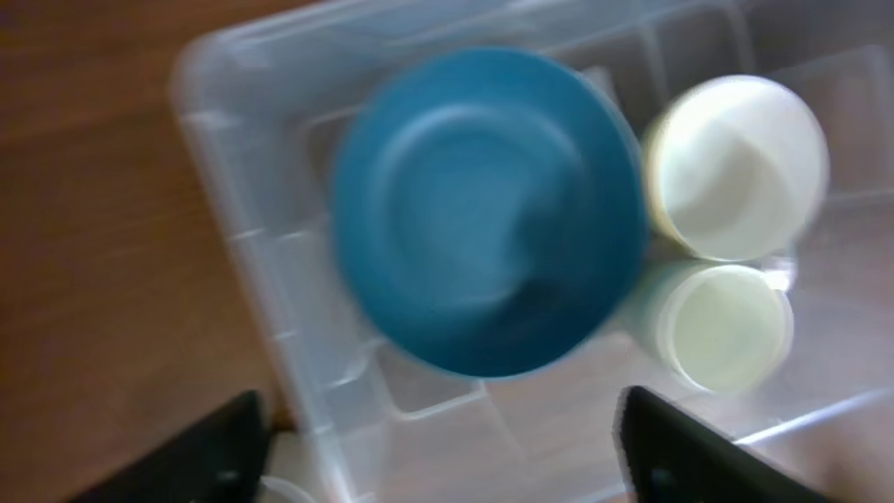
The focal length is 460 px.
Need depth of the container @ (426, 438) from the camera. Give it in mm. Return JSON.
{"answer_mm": 367}
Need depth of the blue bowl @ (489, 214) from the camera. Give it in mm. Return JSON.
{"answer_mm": 327}
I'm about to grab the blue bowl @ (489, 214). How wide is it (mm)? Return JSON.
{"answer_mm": 199}
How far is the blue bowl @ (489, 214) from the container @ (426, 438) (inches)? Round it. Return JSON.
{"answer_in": 7}
